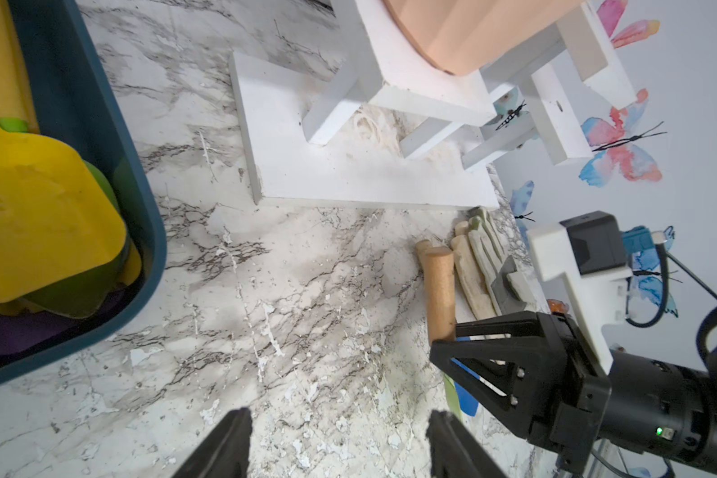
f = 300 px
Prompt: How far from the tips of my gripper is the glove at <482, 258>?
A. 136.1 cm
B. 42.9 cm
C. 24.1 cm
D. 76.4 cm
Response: B

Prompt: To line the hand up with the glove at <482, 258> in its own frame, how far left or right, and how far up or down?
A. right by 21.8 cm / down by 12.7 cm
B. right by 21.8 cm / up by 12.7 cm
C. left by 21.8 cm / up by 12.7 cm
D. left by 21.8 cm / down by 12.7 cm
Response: A

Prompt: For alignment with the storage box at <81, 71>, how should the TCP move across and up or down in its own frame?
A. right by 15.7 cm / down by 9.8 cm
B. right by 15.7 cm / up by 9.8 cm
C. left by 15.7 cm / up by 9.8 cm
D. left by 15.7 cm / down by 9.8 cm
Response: C

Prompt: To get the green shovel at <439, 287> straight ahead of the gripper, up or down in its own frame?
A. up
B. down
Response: B

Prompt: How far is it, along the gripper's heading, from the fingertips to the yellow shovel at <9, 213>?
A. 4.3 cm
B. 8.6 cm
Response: B

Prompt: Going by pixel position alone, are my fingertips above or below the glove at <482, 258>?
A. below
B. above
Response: A

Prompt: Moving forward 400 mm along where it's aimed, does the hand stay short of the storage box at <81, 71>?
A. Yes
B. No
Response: B

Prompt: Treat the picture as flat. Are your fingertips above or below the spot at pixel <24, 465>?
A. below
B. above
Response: B

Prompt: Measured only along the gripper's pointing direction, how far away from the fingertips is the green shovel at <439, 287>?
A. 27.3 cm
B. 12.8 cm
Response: B

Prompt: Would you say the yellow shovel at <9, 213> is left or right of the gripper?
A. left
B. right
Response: A

